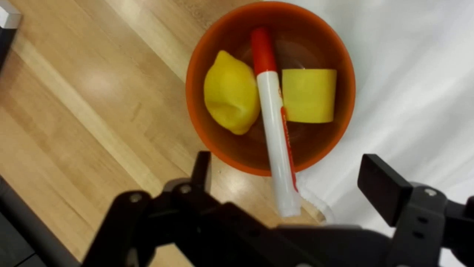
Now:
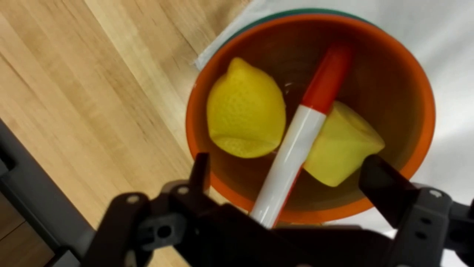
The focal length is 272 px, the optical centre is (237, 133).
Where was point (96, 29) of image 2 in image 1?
[127, 176]
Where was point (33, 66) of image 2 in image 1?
[90, 208]
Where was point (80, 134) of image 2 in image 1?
hidden
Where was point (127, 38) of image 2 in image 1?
[146, 177]
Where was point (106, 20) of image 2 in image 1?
[132, 170]
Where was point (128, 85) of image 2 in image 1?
hidden
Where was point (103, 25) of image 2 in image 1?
[131, 173]
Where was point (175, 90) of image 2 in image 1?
hidden
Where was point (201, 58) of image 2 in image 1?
hidden
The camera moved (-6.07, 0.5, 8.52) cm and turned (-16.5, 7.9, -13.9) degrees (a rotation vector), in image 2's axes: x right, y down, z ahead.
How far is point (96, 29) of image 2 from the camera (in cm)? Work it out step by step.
In image 1: (127, 176)
Lens distortion: small
Without the rotation = (127, 176) rotated by (16.5, -7.9, 13.9) degrees = (81, 63)
Disparity in y = 63 - 29 = 34 px
Pixels from centre = 63 - 133 = -70 px
Depth = (focal length × move down - pixels from centre × move ahead) / disparity = (272 × 0.5 - (-70) × 8.52) / 34 = (136 - (-596.4)) / 34 = 732.4 / 34 = 21.5 cm
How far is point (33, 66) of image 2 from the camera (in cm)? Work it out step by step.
In image 1: (90, 208)
Lens distortion: small
Without the rotation = (90, 208) rotated by (16.5, -7.9, 13.9) degrees = (35, 87)
Disparity in y = 87 - 66 = 21 px
Pixels from centre = 87 - 133 = -46 px
Depth = (focal length × move down - pixels from centre × move ahead) / disparity = (272 × 0.5 - (-46) × 8.52) / 21 = (136 - (-391.92)) / 21 = 527.92 / 21 = 25.1 cm
